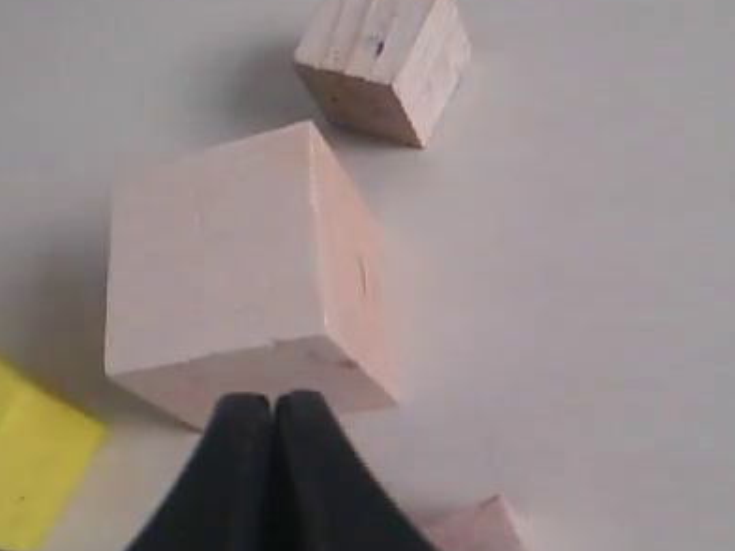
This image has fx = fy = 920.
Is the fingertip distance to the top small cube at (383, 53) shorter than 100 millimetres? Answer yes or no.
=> no
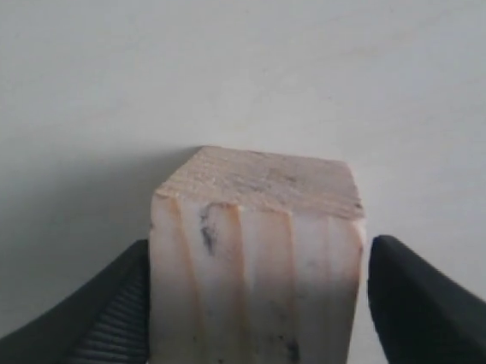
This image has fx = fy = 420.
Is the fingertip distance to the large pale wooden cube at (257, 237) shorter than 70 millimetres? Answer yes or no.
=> yes
